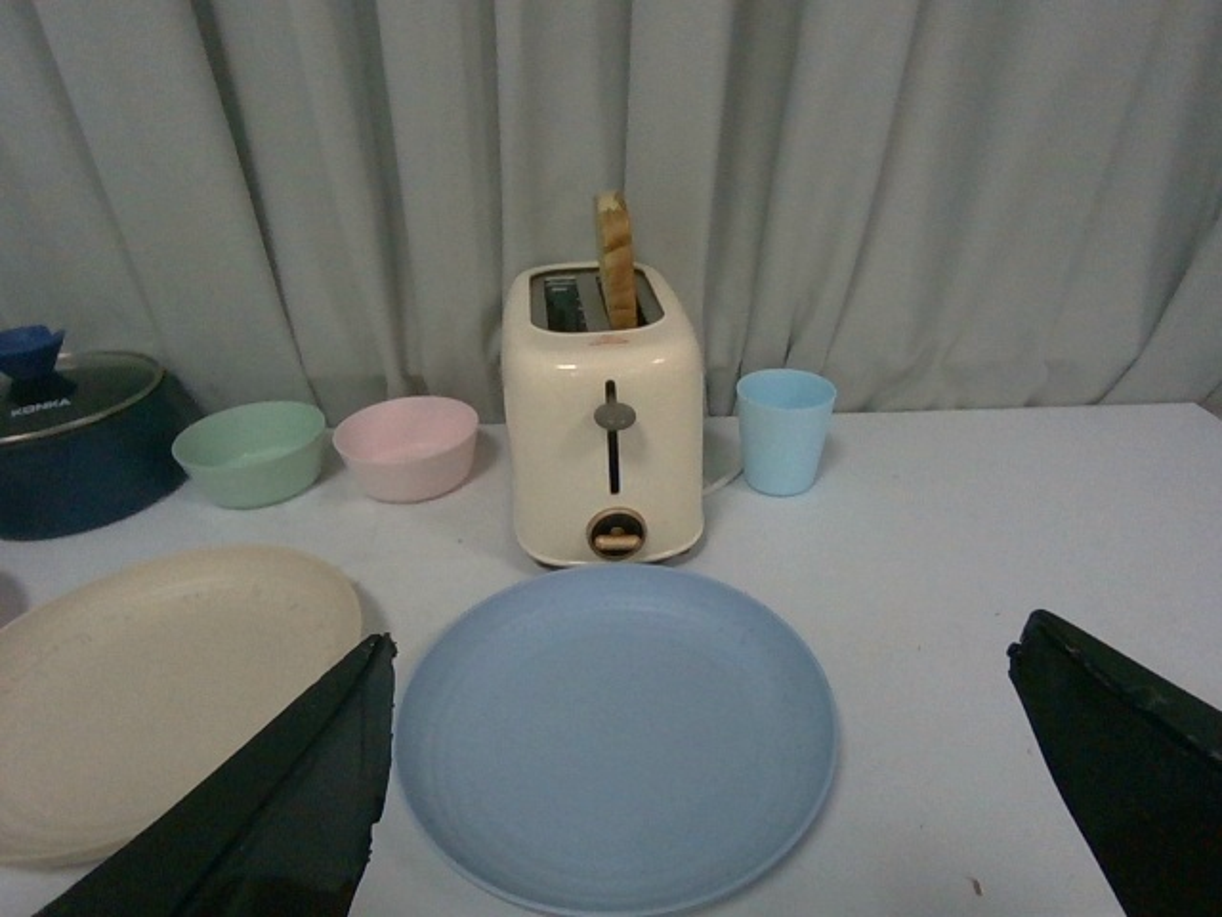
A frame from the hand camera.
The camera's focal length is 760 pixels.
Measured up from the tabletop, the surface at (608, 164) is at 24.2 centimetres.
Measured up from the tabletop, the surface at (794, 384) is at 7.2 centimetres.
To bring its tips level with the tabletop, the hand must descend 26.0 centimetres.
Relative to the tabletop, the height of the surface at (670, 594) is 1.9 centimetres.
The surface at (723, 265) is 15.9 centimetres above the tabletop.
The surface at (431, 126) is 27.4 centimetres above the tabletop.
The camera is 32.9 centimetres above the tabletop.
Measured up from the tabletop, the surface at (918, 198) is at 21.3 centimetres.
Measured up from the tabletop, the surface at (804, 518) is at 0.0 centimetres.
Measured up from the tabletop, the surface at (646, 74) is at 30.6 centimetres.
